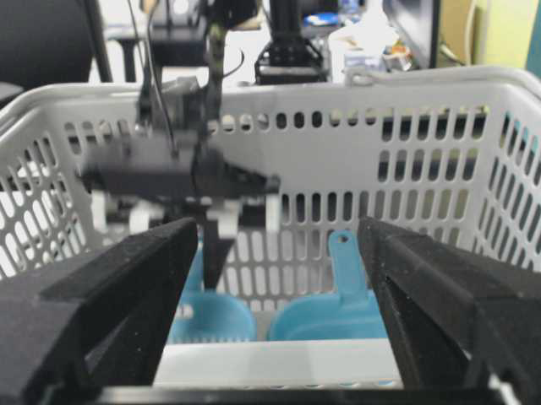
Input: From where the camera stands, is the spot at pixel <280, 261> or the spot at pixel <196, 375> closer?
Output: The spot at pixel <196, 375>.
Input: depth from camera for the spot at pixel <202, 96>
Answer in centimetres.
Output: 39.2 cm.
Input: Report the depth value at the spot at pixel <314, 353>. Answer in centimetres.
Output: 21.4 cm.
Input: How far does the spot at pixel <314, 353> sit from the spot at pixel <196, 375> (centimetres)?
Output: 4.6 cm.
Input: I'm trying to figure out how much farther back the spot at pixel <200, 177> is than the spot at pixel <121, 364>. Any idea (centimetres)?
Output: 24.0 cm.
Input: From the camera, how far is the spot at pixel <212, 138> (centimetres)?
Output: 45.7 cm.
